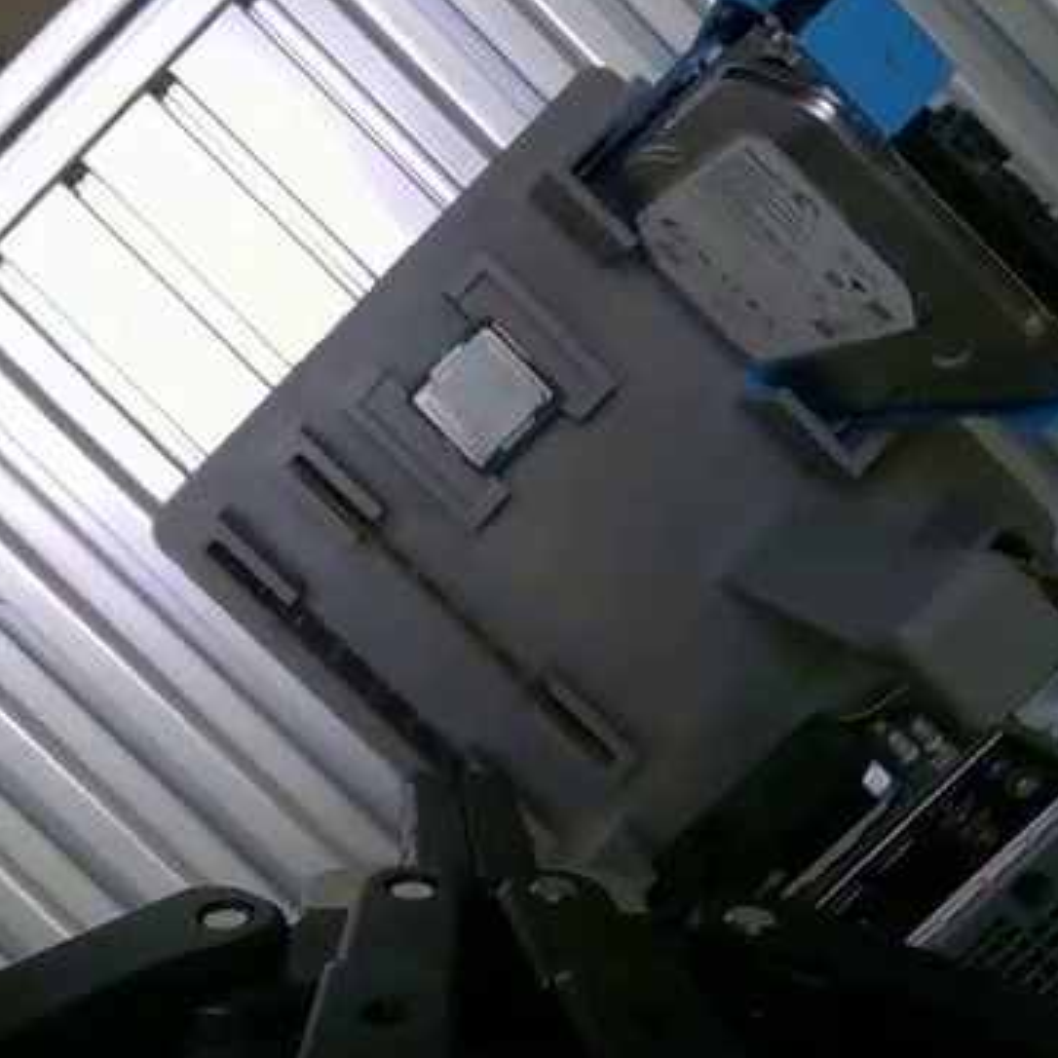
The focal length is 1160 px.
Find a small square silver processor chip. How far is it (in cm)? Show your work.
Position in the image: (483, 398)
Endpoints: (444, 356), (524, 437)
Size in the image = √((524 - 444)² + (437 - 356)²) = 114 px
True size ≈ 3.5 cm
Distance from the camera = focal length · true size / size in the image = 1160 · 3.5 / 114 = 35.6 cm
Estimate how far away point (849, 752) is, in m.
0.314
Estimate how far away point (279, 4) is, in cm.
36.2
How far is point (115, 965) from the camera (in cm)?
9.8
